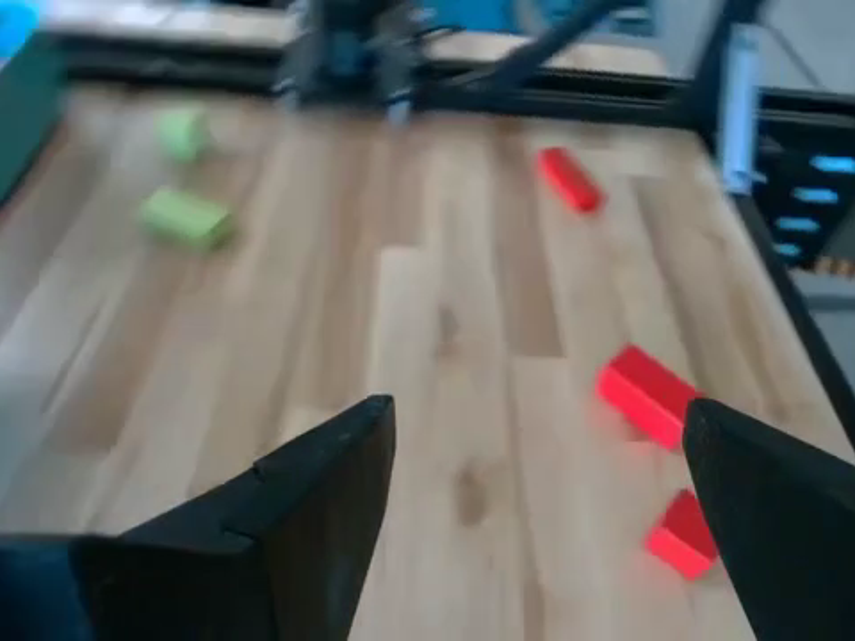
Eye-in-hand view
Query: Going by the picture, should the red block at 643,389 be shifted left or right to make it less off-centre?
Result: left
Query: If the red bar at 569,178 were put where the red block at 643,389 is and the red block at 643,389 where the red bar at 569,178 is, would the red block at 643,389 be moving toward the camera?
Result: no
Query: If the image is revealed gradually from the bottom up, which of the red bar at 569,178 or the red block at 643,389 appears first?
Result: the red block
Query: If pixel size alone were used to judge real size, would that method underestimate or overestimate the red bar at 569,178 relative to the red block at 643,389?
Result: underestimate
